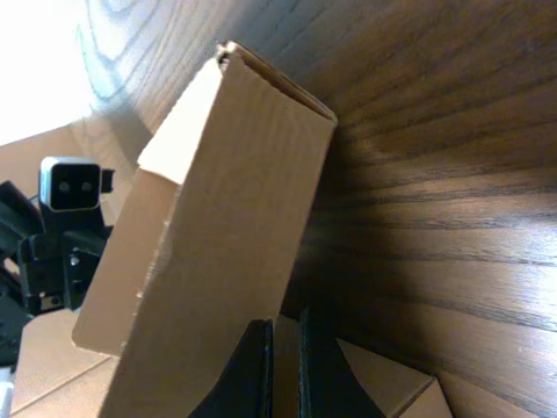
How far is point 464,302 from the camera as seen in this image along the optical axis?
0.107m

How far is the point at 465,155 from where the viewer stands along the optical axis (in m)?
0.087

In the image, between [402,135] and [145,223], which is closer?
[402,135]

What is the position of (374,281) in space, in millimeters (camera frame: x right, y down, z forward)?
(35, 27, 139)

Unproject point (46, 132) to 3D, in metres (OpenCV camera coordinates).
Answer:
(-0.582, -0.191, 0.929)

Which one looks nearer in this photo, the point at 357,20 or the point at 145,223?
the point at 357,20

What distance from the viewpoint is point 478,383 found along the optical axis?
4.59 inches

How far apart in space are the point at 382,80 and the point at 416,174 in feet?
0.086

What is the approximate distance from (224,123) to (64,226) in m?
0.282

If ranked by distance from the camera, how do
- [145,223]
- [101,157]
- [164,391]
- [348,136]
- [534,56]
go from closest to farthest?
[534,56] → [164,391] → [348,136] → [145,223] → [101,157]

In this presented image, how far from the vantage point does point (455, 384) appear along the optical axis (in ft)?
0.415

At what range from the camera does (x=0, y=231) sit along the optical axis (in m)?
0.343

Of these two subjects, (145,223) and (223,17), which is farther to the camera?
(145,223)

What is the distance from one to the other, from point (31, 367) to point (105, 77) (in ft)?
2.882

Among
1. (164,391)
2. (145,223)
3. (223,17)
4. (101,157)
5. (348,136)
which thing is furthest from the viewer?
(101,157)

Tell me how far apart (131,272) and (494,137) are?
0.779ft

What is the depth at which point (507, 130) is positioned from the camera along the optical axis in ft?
0.252

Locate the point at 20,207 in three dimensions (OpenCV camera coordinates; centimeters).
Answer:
(-24.3, -0.2, 34.8)

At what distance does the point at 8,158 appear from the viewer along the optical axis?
2.938ft

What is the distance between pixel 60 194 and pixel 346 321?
260mm

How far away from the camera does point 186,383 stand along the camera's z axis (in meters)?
0.093

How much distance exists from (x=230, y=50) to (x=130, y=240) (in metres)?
0.198

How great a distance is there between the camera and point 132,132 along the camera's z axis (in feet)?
1.185
